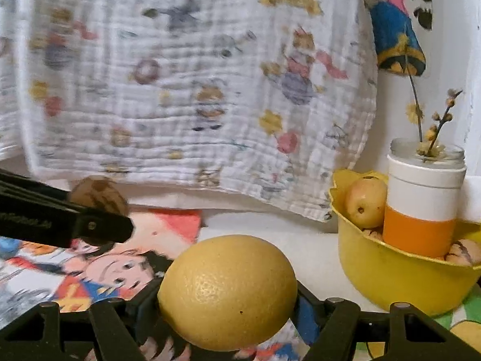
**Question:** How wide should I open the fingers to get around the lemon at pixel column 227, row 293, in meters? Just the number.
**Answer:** 0.057

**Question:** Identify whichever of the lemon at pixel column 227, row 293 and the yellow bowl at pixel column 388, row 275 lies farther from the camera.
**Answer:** yellow bowl

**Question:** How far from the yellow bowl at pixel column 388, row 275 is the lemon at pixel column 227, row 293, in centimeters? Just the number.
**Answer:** 20.0

